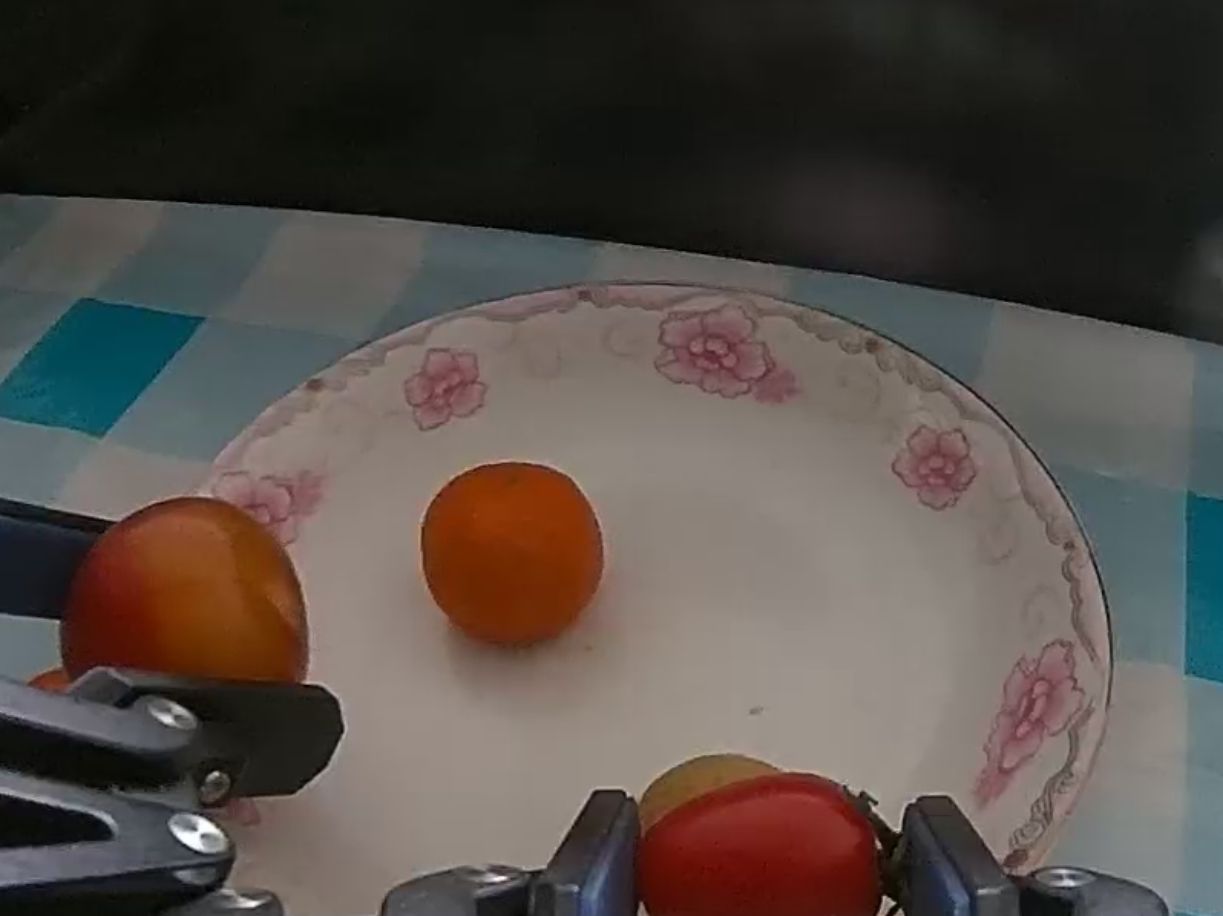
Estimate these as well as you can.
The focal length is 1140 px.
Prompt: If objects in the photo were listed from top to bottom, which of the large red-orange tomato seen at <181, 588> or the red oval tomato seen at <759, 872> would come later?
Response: The red oval tomato

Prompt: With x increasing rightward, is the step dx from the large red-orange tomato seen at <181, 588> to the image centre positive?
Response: Yes

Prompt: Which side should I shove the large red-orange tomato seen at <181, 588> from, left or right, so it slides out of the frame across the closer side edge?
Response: Right

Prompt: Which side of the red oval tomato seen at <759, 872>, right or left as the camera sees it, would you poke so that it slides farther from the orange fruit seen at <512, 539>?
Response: Left

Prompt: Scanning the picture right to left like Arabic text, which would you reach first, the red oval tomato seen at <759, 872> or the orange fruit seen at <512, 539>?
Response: The red oval tomato

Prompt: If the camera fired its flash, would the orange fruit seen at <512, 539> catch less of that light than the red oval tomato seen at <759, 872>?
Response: Yes

